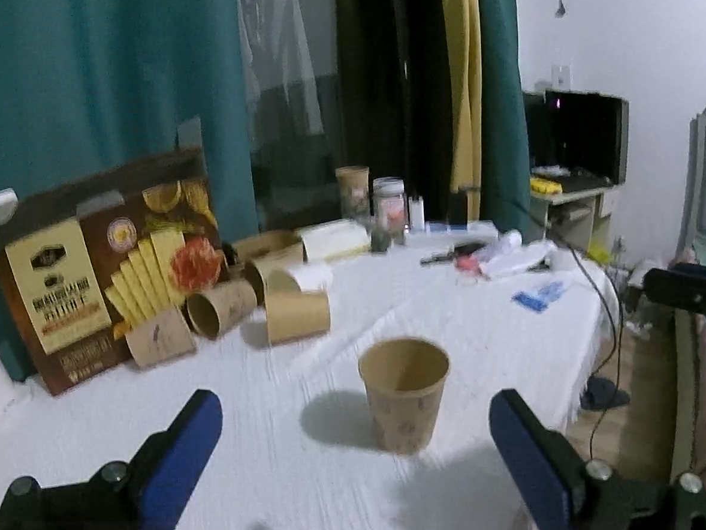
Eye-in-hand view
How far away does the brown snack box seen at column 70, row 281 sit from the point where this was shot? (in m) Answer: around 0.370 m
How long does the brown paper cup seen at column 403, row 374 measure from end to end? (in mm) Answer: around 100 mm
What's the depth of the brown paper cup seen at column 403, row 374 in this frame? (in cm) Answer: around 32.4 cm
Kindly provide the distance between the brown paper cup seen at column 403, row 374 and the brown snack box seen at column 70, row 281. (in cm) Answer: around 42.0 cm
